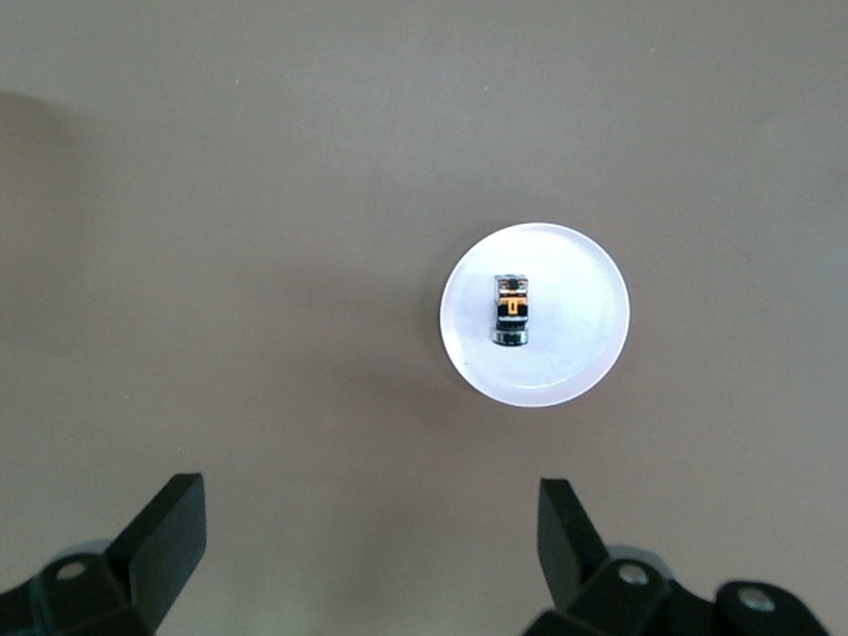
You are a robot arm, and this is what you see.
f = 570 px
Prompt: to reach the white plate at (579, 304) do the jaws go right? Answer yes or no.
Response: yes

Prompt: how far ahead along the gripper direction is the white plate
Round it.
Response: 16 inches

